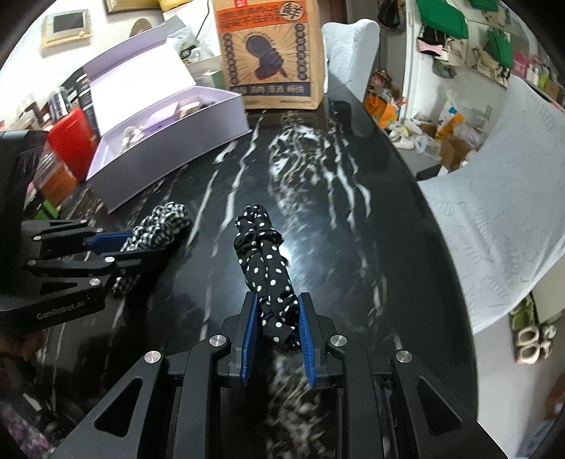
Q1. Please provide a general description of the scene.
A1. A dark, glossy table with white marbled veins holds a black fabric item with white dots, positioned between the gripper's jaws. An open lavender box and a brown paper bag stand towards the far end, and a second gripper at the left is near another black-and-white patterned item. Chairs with pale covers and a cluttered room are visible beyond the table.

Q2. distance from camera to the surface at <240, 269>? Report lengths in centimetres. A rough figure will do.
A2. 15

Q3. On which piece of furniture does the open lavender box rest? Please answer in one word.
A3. Table

Q4. For my depth test, please say which of the counter at <353, 229> and the brown paper bag at <270, 56> is the farther object.
A4. brown paper bag

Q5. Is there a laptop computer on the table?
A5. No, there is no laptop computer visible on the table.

Q6. Tell me if the surface at <173, 361> is nearer to the camera than 10 centimeters. Return a boolean.
A6. True

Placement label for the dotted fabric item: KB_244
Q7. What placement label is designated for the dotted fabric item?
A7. KB_244

